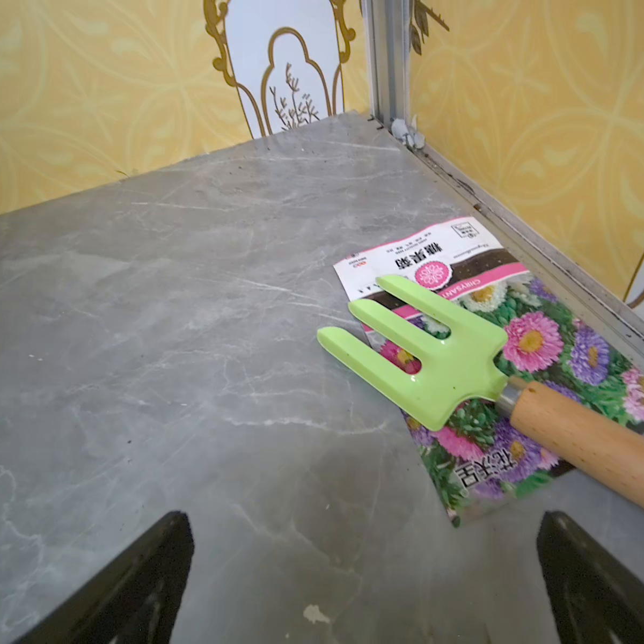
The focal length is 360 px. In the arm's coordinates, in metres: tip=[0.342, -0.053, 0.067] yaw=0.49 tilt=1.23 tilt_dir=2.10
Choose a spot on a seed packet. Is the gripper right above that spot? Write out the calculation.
Seed packet: pixel (572, 346)
Going straight down, the gripper lands at: (377, 584)
Error right in the image ~ 0.110 m
Error up in the image ~ 0.101 m
Image right, in the arm's axes = (cos(yaw), sin(yaw)) = (cos(0.49), sin(0.49)) = (0.882, 0.471)
Image up, in the arm's axes = (-sin(yaw), cos(yaw)) = (-0.471, 0.882)
Move = error right * image right + error up * image up = 0.110 * (0.882, 0.471) + 0.101 * (-0.471, 0.882) = (0.049, 0.141) m
New position = tip + move = (0.342, -0.053) + (0.049, 0.141) = (0.391, 0.088) m
Length of the move = sqrt(0.049**2 + 0.141**2) = 0.149 m
Lined up (within 0.02 m)? 0.149 >= 0.02, so no
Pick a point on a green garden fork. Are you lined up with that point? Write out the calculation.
Green garden fork: pixel (439, 351)
Going straight down, the gripper lands at: (377, 584)
Error right in the image ~ 0.038 m
Error up in the image ~ 0.101 m
Image right, in the arm's axes = (cos(yaw), sin(yaw)) = (cos(0.49), sin(0.49)) = (0.882, 0.471)
Image up, in the arm's axes = (-sin(yaw), cos(yaw)) = (-0.471, 0.882)
Move = error right * image right + error up * image up = 0.038 * (0.882, 0.471) + 0.101 * (-0.471, 0.882) = (-0.014, 0.107) m
New position = tip + move = (0.342, -0.053) + (-0.014, 0.107) = (0.328, 0.054) m
Length of the move = sqrt((-0.014)**2 + 0.107**2) = 0.108 m
Lined up (within 0.02 m)? 0.108 >= 0.02, so no
